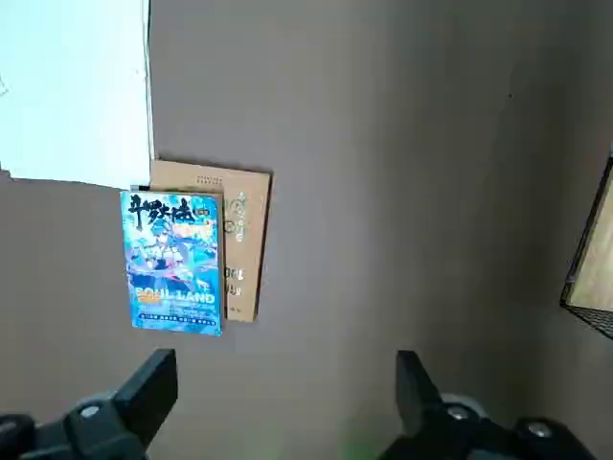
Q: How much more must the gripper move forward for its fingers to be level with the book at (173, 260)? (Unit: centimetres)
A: About 37.8 cm, forward only.
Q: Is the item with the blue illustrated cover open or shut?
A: It is shut, with its front cover facing up.
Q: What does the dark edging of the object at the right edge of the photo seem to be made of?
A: It seems to be made of black wire mesh.
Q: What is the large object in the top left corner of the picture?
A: A flat, white, sheet-like object
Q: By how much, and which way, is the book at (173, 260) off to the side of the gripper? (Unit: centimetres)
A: Something like 19.3 cm left.
